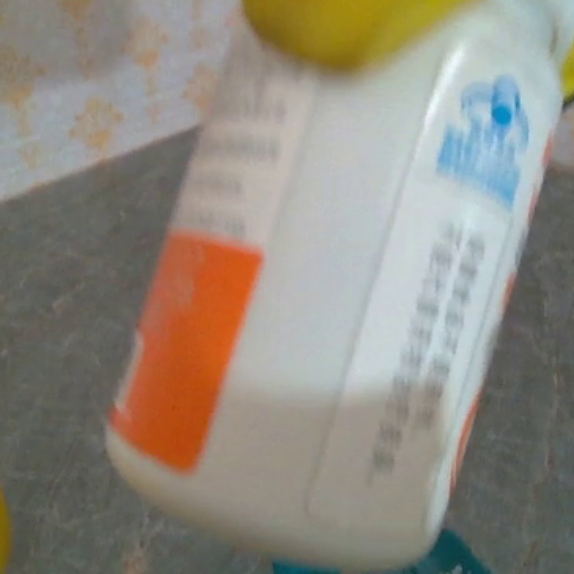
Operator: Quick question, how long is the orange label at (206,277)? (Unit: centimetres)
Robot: 2.3cm
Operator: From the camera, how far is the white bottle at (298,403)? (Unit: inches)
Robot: 2.4in
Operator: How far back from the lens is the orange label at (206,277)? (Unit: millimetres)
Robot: 66mm
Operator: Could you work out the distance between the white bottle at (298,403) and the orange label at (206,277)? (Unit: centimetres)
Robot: 1.7cm
